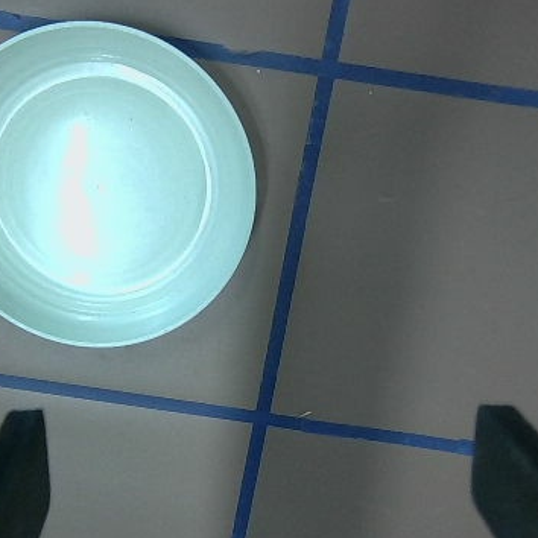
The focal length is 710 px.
Prompt: How much approach distance remains between the fingertips and the plate at (93, 183)?
Response: ~293 mm

Prompt: How far must I translate sideways so my jaws align with the plate at (93, 183)?
Response: Left by 89 mm

